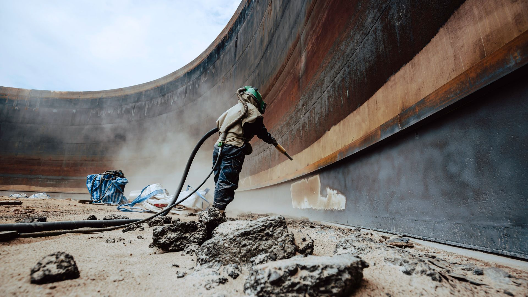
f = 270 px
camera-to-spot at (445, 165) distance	2.1 m
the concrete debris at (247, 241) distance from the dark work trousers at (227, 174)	1.5 m
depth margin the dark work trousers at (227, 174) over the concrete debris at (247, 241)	1.4 m
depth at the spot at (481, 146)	1.9 m
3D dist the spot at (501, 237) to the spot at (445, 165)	0.6 m
